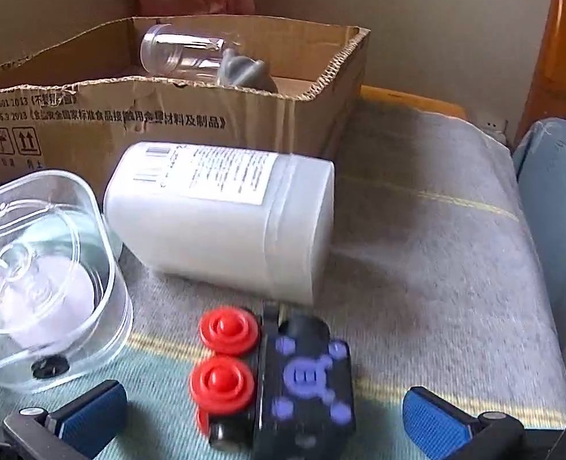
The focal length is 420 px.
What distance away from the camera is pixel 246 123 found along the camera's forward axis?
7.09 inches

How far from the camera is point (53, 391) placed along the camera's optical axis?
5.51 inches

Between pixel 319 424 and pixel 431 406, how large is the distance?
3.3 cm

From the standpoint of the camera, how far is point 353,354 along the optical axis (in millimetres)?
165

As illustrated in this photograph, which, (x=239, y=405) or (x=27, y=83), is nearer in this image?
(x=239, y=405)

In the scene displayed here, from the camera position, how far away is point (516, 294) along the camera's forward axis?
0.647 ft

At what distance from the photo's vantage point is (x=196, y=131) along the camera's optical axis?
0.188 meters

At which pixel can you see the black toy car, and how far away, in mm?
[280,388], 120 mm

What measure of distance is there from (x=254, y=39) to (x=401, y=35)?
0.757m

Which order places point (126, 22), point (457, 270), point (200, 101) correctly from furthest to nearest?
1. point (126, 22)
2. point (457, 270)
3. point (200, 101)

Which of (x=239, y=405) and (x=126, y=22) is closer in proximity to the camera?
(x=239, y=405)

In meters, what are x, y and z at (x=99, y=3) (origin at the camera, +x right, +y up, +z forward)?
(-0.343, 0.453, 0.693)

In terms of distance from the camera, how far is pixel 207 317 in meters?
0.140

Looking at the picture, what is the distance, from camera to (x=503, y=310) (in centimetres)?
18.8

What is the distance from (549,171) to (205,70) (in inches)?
26.99

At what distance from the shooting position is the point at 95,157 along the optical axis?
0.690 ft

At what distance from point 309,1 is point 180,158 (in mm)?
1012

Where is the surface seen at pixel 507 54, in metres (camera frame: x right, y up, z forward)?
(0.575, 0.471, 0.935)
